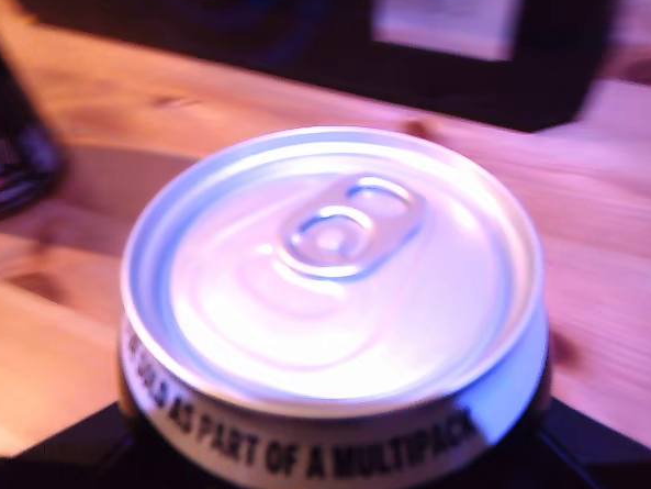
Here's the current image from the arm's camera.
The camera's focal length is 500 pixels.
Q: I'd like to know how much farther the spot at (567, 153) is than the spot at (646, 328) from where the camera is.
(A) 1.6 in
(B) 2.6 in
A: B
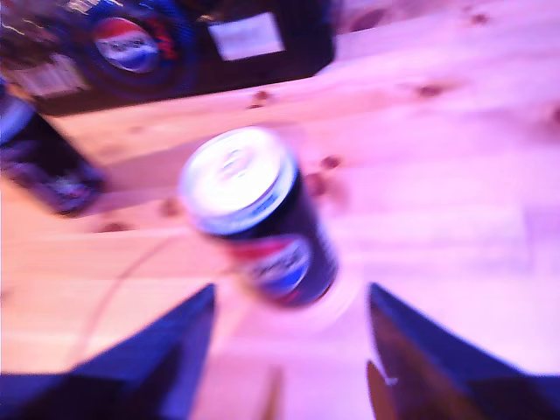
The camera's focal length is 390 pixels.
Q: I'd like to know how much farther the spot at (121, 94) is than the spot at (135, 230) from where the camera is.
(A) 1.0 in
(B) 2.1 in
(C) 4.2 in
A: C
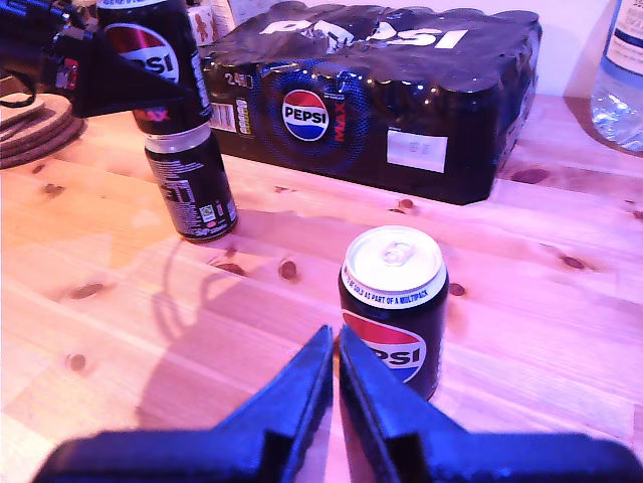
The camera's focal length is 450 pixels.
Q: I'd like to know how much farther the spot at (588, 62) is than the spot at (572, 428) from where the camera is.
(A) 2.0 in
(B) 12.1 in
(C) 3.6 in
(D) 6.6 in
A: B
